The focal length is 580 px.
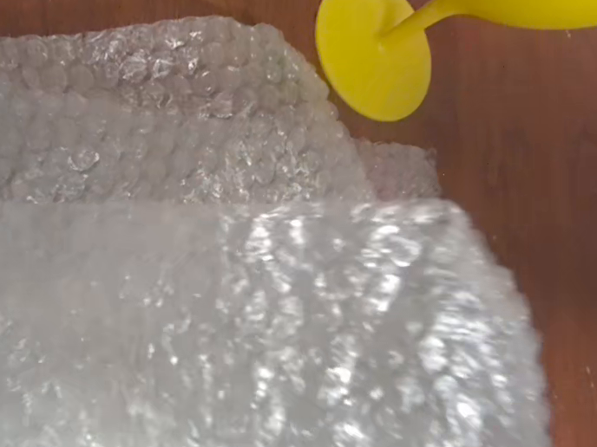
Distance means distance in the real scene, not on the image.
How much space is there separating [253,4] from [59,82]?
0.332 ft

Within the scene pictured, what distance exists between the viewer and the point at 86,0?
0.717ft

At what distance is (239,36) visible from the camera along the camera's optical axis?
0.245 m

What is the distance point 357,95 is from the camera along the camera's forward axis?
290mm

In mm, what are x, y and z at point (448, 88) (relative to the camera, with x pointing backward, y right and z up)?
(-325, 78, 69)

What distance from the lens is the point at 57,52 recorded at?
0.207 metres

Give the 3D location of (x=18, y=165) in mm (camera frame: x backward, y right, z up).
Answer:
(-195, -100, 19)

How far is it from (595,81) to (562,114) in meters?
0.047

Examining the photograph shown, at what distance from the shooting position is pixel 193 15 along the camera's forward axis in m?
0.244

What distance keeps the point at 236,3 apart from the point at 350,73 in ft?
0.218

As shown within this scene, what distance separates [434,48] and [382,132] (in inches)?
2.53

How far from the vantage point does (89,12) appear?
0.219m

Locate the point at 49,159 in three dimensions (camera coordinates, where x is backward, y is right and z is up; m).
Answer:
(-0.202, -0.091, 0.022)

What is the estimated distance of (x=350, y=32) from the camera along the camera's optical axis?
0.293 metres

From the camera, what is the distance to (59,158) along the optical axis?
0.668 ft

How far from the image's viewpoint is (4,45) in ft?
0.641
